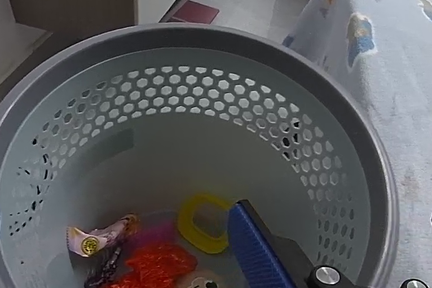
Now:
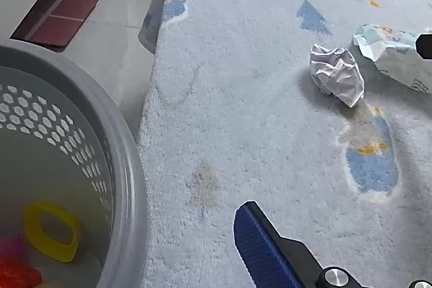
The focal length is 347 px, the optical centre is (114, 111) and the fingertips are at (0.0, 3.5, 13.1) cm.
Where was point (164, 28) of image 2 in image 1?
[363, 57]
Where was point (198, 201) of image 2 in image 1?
[409, 196]
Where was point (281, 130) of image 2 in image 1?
out of view
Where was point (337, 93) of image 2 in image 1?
out of view
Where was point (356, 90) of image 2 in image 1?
out of view
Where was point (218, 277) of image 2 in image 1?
[422, 252]
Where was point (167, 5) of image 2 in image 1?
[360, 38]
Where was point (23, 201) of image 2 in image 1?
[190, 190]
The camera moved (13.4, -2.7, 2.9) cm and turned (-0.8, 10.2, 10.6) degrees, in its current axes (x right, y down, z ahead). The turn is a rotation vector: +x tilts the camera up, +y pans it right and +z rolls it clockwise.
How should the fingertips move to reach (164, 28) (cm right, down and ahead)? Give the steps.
Same point in image 1: (363, 57)
Lens distortion: too large to triangulate
Depth by eye ≈ 27.2 cm
Right of the camera ≈ 4.0 cm
Down from the camera ≈ -6.7 cm
From the fingertips = (right, down, depth) - fingertips = (4.0, -6.7, 27.2) - (0.0, 3.5, 13.1) = (4.0, -10.2, 14.1) cm
Between the fingers? no
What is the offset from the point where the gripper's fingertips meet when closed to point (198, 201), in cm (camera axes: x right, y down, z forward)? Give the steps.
Same point in image 1: (409, 196)
Lens distortion: too large to triangulate
Depth by eye ≈ 17.5 cm
Right of the camera ≈ 4.5 cm
Down from the camera ≈ 4.7 cm
From the fingertips = (right, down, depth) - fingertips = (4.5, 4.7, 17.5) - (0.0, 3.5, 13.1) = (4.5, 1.2, 4.4) cm
Between the fingers? no
